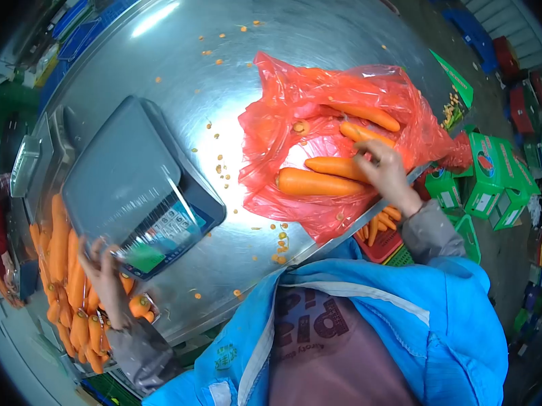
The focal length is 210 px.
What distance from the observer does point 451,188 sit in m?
0.73

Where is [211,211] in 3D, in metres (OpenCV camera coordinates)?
(-0.122, 0.018, 0.417)

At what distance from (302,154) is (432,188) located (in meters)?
0.82

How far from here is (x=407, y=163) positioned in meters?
0.39

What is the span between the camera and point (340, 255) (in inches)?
20.70

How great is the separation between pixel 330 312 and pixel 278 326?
65 millimetres

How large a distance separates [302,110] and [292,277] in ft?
1.17

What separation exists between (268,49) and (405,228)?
0.51 m

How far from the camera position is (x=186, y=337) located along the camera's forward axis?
452mm

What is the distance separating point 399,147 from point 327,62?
0.28 metres

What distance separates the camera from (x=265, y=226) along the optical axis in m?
0.46

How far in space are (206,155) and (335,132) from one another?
0.30m

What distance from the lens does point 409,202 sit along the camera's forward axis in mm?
274

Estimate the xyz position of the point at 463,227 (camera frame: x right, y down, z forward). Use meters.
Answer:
(0.975, 0.118, 0.709)

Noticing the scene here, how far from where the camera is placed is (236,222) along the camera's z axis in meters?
0.47

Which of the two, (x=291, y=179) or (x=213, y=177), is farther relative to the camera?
(x=213, y=177)

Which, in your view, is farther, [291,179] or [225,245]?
[225,245]

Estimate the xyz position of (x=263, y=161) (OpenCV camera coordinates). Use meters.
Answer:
(-0.012, -0.066, 0.326)

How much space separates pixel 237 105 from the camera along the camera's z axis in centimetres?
43.9

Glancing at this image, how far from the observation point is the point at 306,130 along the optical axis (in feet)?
1.42
